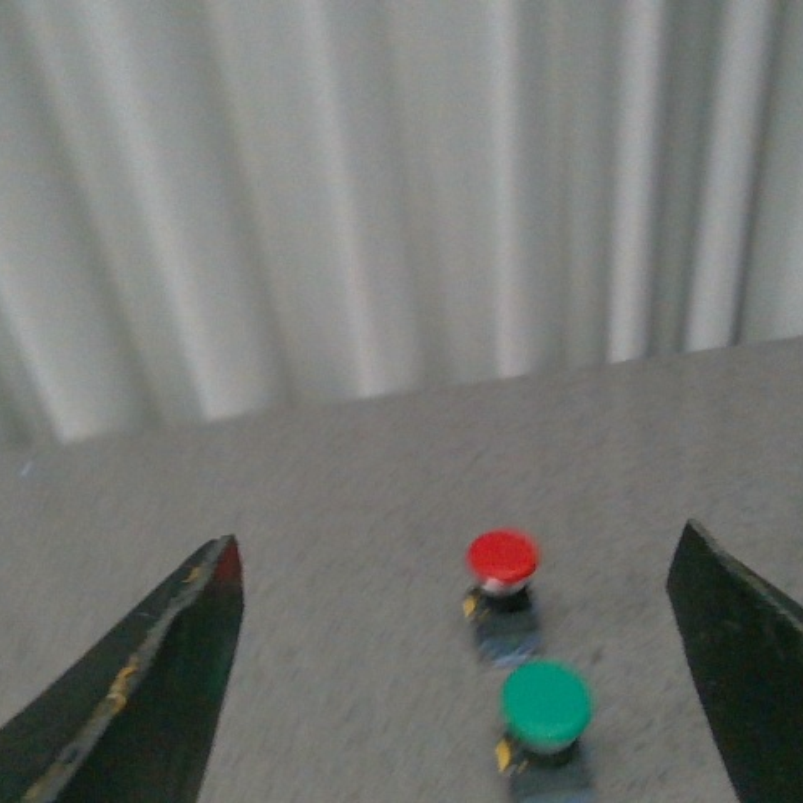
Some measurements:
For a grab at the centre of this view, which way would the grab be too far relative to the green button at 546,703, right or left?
left

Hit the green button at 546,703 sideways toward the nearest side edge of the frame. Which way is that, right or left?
right

